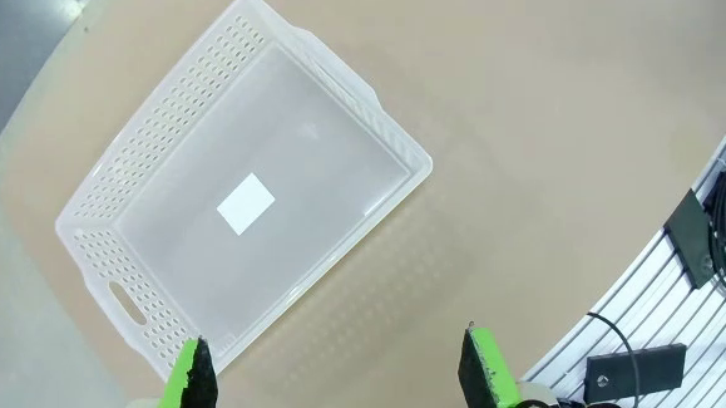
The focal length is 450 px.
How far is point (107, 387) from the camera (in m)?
1.503
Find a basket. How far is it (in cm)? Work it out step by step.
Pixel: (113, 256)
Endpoints: (140, 107), (315, 282)
Apparent span = √((315 - 140)² + (282 - 107)²) = 247 px
Actual span ≈ 21.9 cm
Depth = focal length · actual span / apparent span = 450 · 21.9 / 247 = 39.9 cm
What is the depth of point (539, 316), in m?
0.368
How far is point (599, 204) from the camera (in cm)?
35.3
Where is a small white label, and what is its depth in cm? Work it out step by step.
Pixel: (247, 202)
Endpoints: (227, 222), (263, 185)
Apparent span = √((263 - 227)² + (222 - 185)²) = 52 px
Actual span ≈ 5.0 cm
Depth = focal length · actual span / apparent span = 450 · 5.0 / 52 = 43.3 cm
